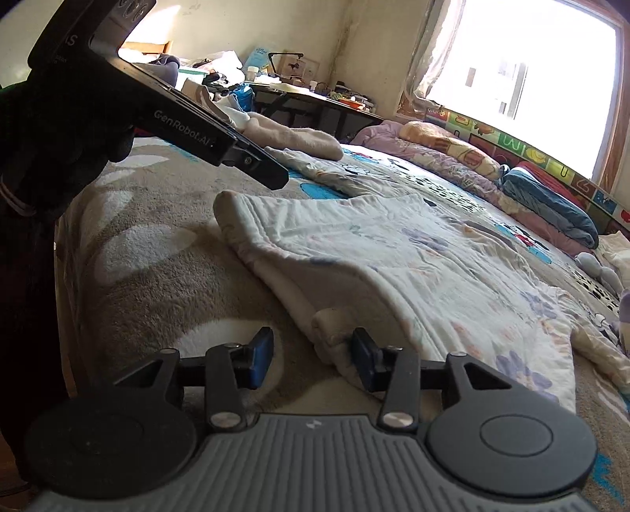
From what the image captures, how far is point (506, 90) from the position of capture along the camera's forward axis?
4.327 feet

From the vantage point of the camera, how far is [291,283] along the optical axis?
0.178 metres

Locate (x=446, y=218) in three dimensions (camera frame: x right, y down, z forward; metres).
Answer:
(0.206, -0.072, 0.411)

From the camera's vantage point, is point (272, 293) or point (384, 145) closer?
point (272, 293)

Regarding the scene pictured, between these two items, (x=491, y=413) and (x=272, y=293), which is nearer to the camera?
(x=491, y=413)

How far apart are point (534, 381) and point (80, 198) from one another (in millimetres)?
452

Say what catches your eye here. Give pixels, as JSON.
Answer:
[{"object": "garment", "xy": [394, 268]}]

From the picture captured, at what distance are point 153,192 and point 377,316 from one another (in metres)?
0.243

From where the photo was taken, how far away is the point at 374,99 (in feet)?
6.376

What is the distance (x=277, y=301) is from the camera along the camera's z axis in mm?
181

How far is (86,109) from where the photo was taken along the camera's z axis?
0.323ft

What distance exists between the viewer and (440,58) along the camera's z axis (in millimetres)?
1416

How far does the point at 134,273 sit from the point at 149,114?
10.0 cm

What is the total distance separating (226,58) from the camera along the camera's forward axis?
1.267 meters

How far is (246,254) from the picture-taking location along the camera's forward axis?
19.9cm

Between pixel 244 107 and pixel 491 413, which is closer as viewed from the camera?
pixel 491 413

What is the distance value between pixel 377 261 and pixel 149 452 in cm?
20.5

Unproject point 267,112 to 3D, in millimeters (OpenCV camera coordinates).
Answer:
(-244, -844, 1455)
